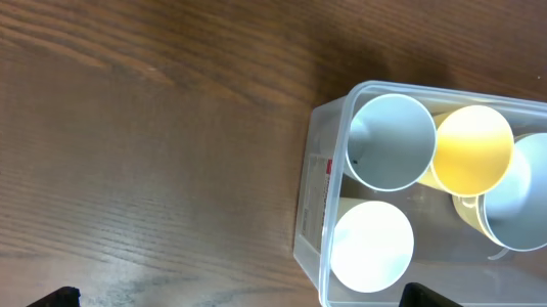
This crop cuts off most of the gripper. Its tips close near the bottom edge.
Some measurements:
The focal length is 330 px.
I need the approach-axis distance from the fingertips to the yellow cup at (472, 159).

20.8 cm or so.

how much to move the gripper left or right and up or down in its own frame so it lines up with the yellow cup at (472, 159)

Shift 21.7 cm right and 3.8 cm down.

